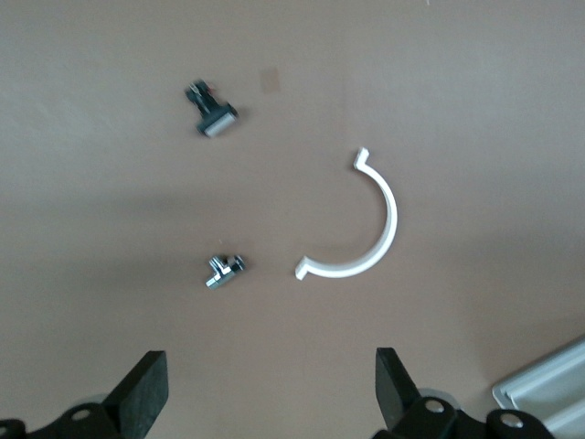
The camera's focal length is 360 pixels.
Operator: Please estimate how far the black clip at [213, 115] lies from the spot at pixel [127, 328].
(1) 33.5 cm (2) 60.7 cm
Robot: 1
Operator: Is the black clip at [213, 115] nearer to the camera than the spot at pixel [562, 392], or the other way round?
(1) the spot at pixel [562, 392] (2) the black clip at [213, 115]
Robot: 2
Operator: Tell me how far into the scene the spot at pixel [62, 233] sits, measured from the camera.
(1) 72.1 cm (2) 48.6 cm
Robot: 2
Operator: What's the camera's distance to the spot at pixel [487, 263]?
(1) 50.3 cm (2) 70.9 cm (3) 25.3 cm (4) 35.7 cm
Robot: 1
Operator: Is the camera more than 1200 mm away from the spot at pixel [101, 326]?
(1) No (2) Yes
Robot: 1
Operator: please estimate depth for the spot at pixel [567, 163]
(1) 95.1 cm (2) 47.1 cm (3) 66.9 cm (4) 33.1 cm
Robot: 2
